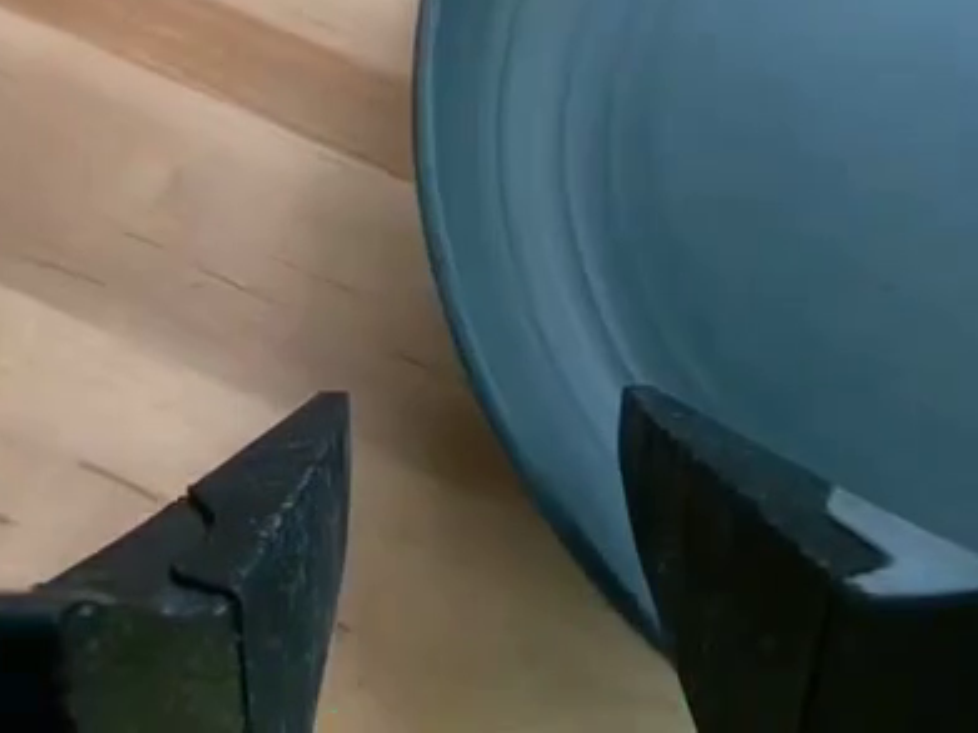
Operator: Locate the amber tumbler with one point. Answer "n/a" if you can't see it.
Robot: n/a
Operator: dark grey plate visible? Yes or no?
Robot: Yes
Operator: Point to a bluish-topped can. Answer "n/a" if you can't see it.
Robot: n/a
